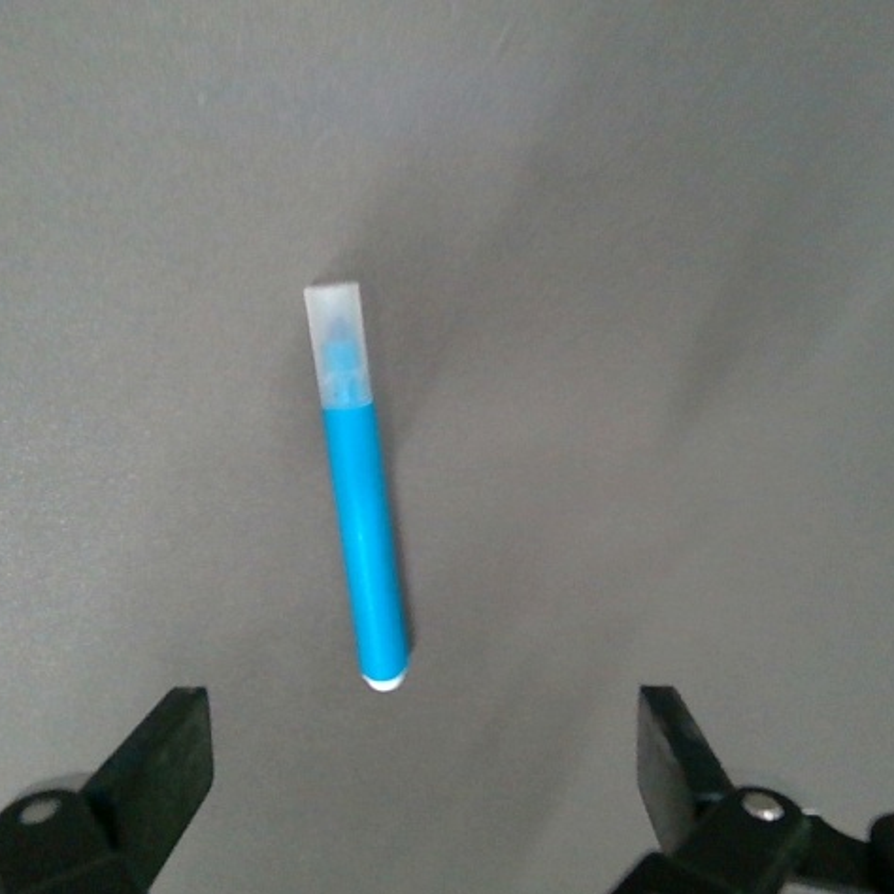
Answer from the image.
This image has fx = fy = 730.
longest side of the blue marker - 13.4 centimetres
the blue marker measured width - 1.5 centimetres
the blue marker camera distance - 21.0 centimetres
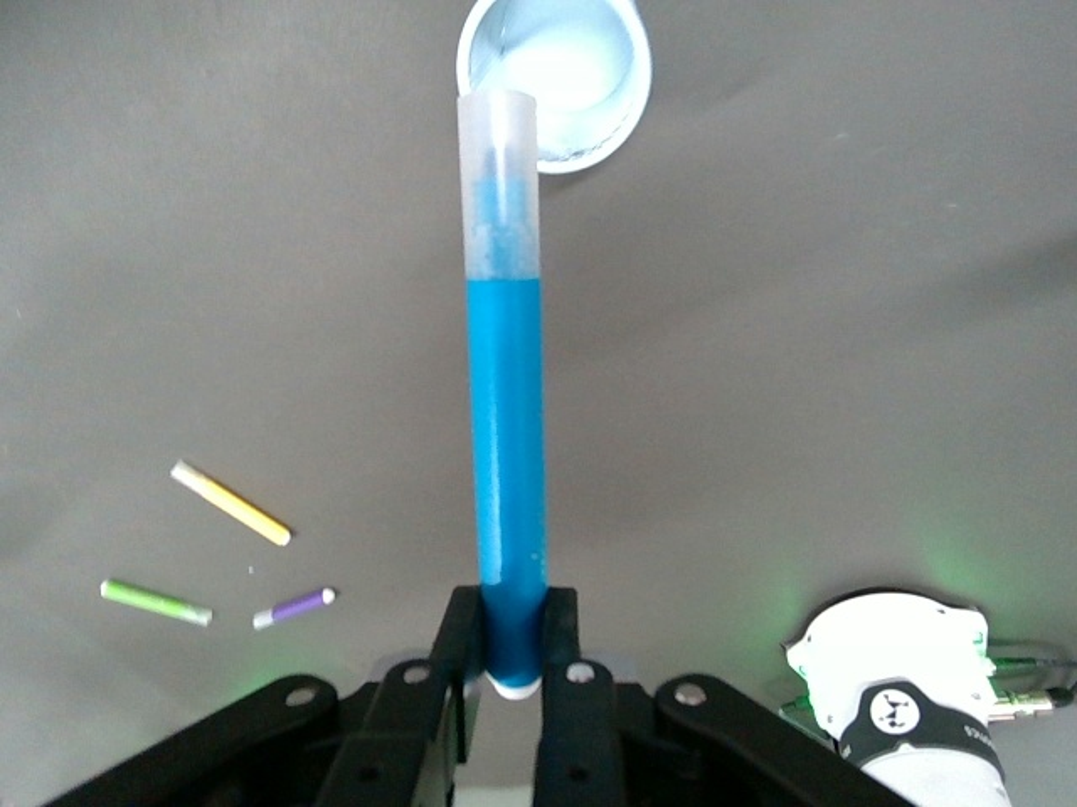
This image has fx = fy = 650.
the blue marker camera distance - 12.7 centimetres
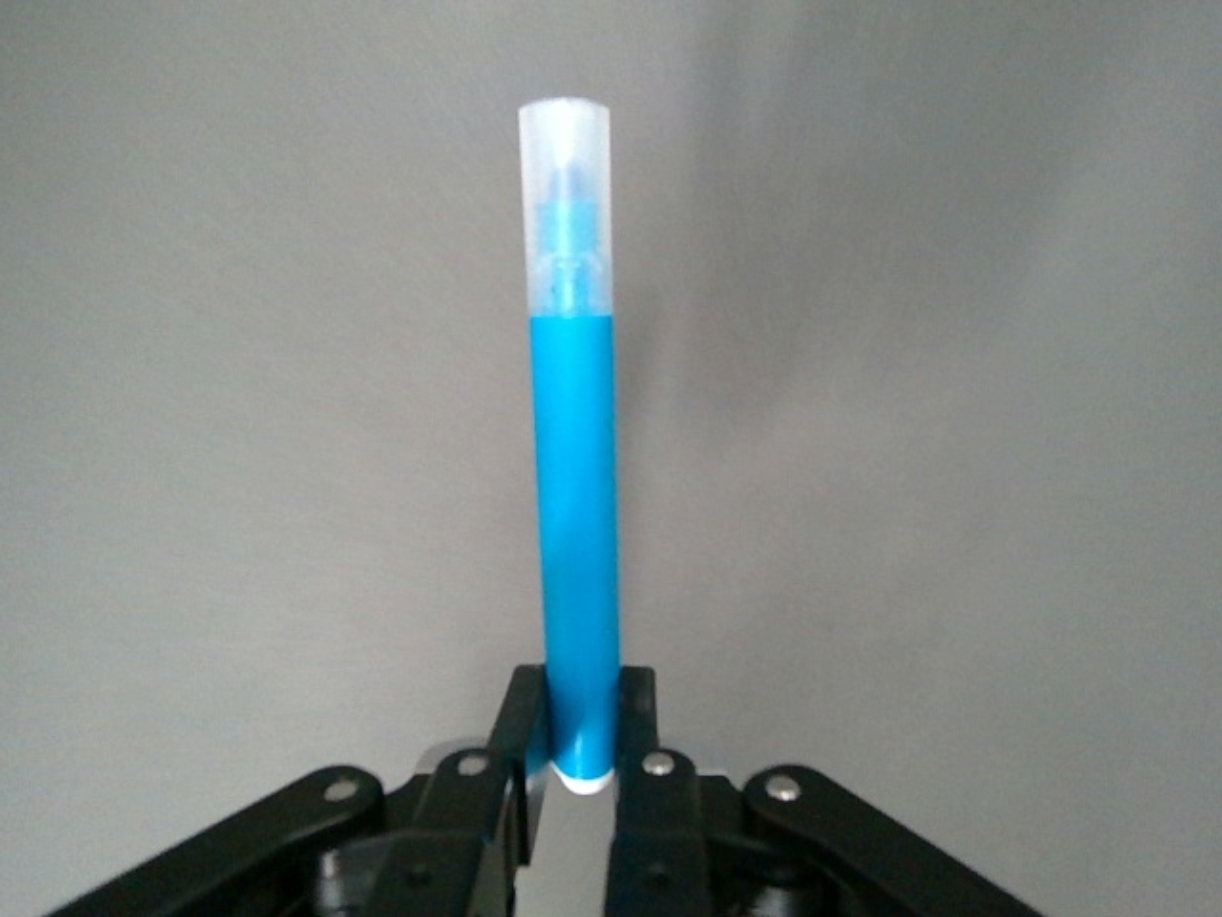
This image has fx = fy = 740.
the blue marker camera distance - 12.5 centimetres
